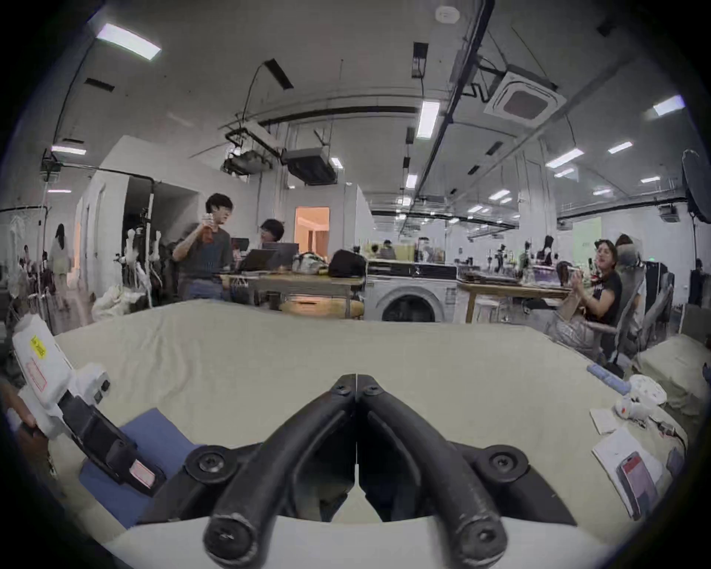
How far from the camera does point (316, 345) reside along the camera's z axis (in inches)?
26.42

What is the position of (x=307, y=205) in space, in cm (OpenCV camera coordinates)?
(-148.0, -244.2, 612.3)

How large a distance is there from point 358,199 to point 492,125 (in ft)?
16.01

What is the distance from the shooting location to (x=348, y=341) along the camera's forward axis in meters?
0.72

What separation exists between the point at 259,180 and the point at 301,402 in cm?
672.1

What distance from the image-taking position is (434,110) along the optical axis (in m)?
2.52

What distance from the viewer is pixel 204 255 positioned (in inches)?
52.31

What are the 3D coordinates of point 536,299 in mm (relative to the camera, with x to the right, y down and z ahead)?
(3307, 277, 2923)

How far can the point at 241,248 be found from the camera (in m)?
4.82

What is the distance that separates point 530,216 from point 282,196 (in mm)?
7509

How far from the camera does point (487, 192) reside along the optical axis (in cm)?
669.8

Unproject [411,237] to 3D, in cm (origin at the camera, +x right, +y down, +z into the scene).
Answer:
(233.6, -195.9, 835.7)

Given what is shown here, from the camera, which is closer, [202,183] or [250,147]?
[202,183]

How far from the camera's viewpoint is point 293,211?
6.17 metres

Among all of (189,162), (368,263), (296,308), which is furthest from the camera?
(189,162)

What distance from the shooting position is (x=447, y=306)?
1.24 meters

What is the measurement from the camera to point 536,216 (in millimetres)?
4275

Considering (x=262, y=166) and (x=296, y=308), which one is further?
(x=262, y=166)

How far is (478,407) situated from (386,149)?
8.41 metres

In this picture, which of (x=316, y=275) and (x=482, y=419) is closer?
(x=482, y=419)

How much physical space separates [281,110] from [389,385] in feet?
19.67

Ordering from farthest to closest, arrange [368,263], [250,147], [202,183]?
1. [250,147]
2. [202,183]
3. [368,263]

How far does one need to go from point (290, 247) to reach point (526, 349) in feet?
5.21
